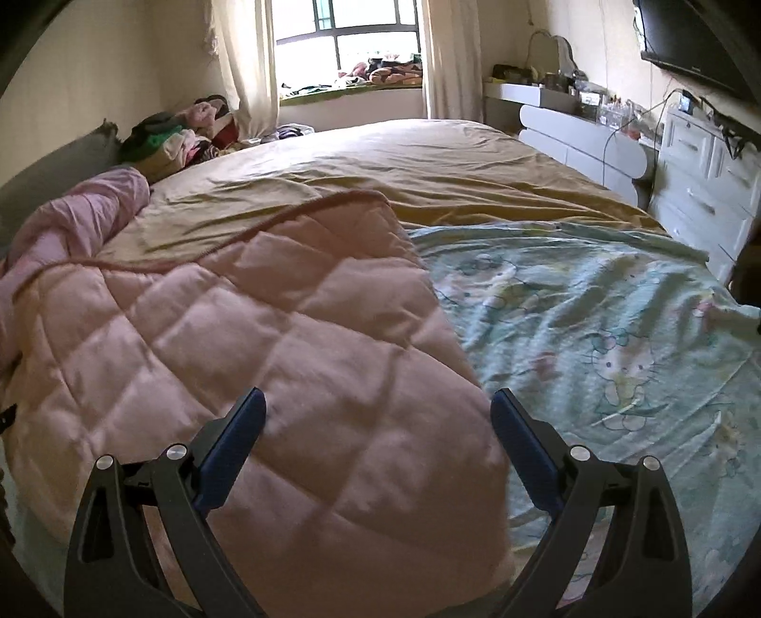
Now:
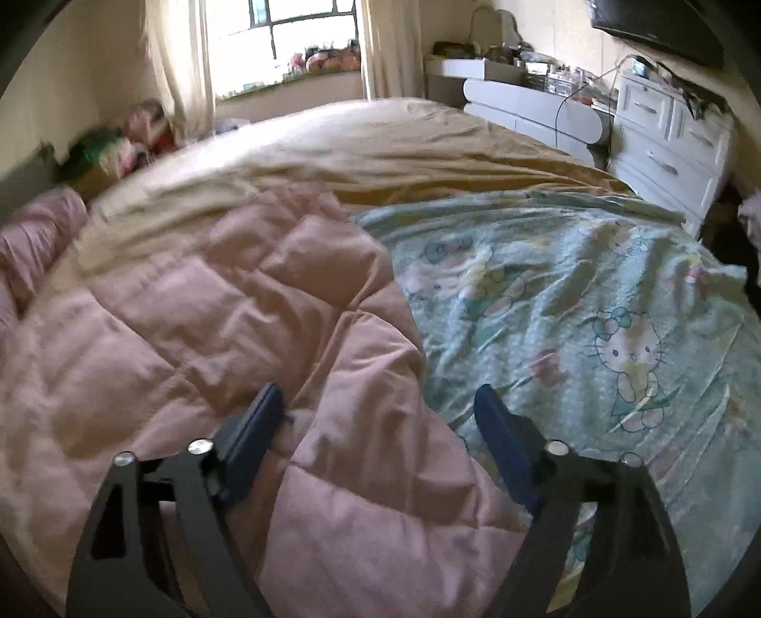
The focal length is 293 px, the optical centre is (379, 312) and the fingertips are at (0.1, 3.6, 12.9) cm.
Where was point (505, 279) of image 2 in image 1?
[523, 294]
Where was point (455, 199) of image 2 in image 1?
[494, 224]
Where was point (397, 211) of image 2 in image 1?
[443, 231]
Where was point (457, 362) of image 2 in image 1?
[473, 351]
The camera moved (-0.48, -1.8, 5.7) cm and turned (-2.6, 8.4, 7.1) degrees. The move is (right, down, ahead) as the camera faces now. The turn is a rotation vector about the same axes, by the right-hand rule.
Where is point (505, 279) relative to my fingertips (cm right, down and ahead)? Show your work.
Same point in image 1: (523, 294)
Lens distortion: too large to triangulate
Depth ≈ 22.2 cm
Right of the camera ≈ 10.2 cm
Down from the camera ≈ -2.6 cm
From the fingertips = (right, down, depth) - fingertips = (10.2, -2.6, 22.2) - (0.1, 3.6, 12.9) = (10.1, -6.2, 9.3) cm
Between the fingers? no
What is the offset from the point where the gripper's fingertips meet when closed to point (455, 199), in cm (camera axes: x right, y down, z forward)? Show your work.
Same point in image 1: (494, 224)
Lens distortion: too large to triangulate
Depth ≈ 30.7 cm
Right of the camera ≈ 8.6 cm
Down from the camera ≈ -12.8 cm
From the fingertips = (right, down, depth) - fingertips = (8.6, -12.8, 30.7) - (0.1, 3.6, 12.9) = (8.5, -16.4, 17.8) cm
Between the fingers? no
